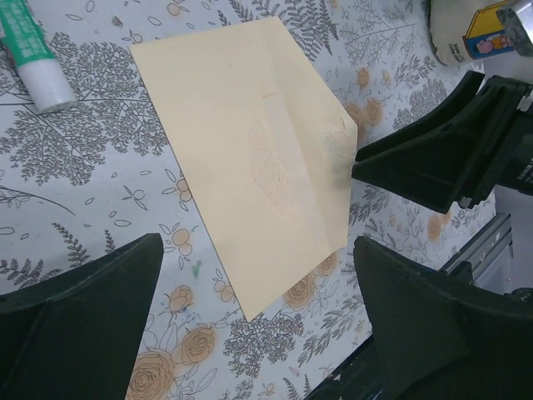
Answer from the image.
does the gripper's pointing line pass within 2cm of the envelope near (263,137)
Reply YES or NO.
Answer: NO
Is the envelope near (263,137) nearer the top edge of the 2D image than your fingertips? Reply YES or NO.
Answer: YES
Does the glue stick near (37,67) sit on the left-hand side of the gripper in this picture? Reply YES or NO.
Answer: YES
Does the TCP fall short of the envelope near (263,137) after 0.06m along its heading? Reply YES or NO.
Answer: YES
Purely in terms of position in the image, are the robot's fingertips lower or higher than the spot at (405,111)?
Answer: lower
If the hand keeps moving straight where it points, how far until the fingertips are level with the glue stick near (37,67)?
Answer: 2.9in
